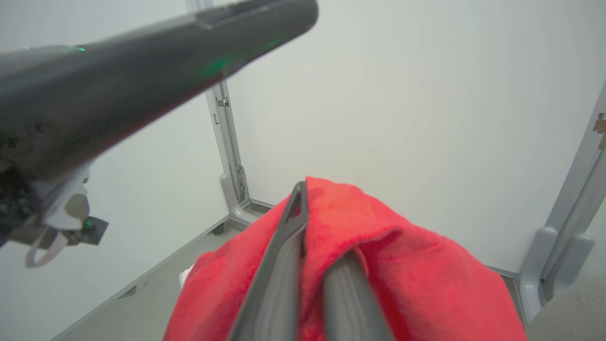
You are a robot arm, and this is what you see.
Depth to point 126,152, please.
56.3 centimetres.

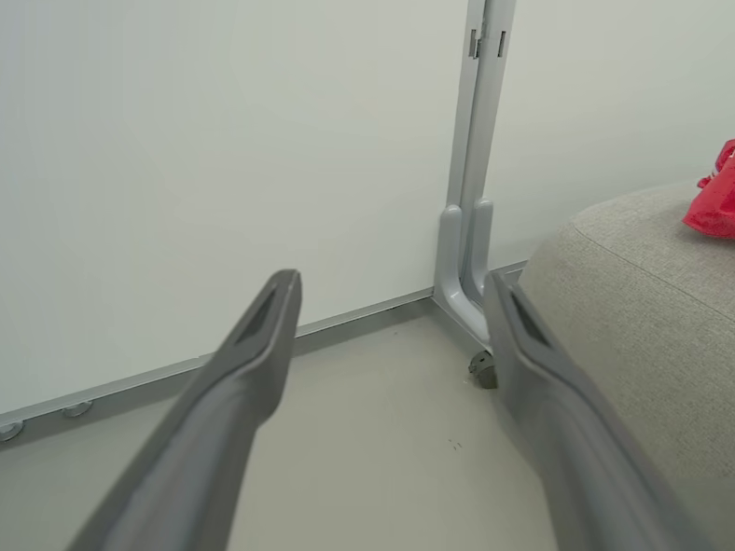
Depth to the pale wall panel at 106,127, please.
46.5 centimetres.

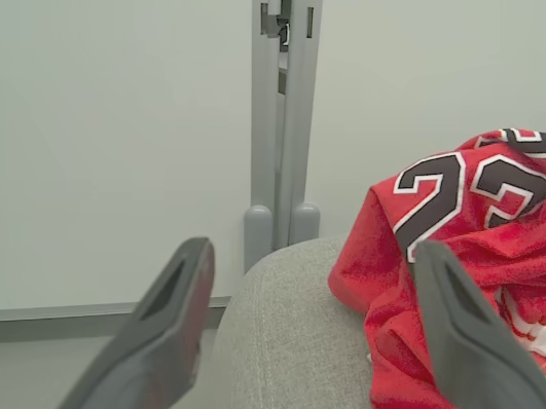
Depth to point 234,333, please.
38.4 centimetres.

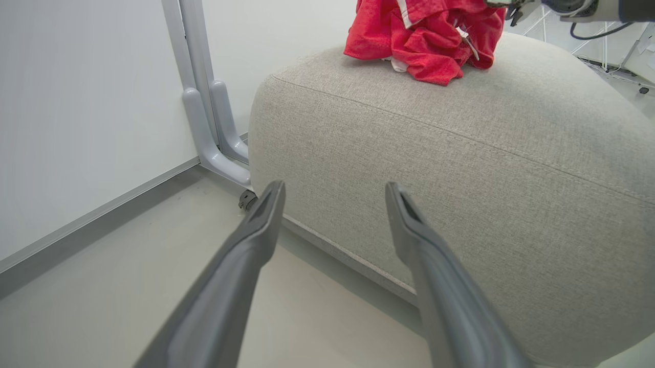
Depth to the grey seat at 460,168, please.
24.0 centimetres.

